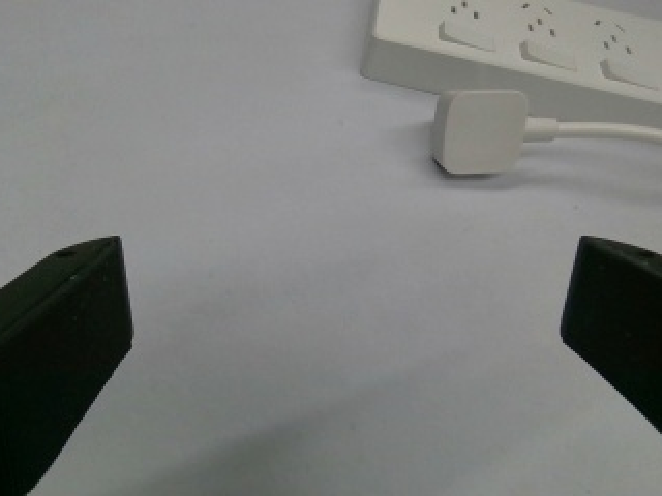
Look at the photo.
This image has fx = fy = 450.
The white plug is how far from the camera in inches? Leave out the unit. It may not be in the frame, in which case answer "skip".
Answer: 7.7
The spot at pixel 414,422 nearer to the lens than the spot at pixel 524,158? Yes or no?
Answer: yes
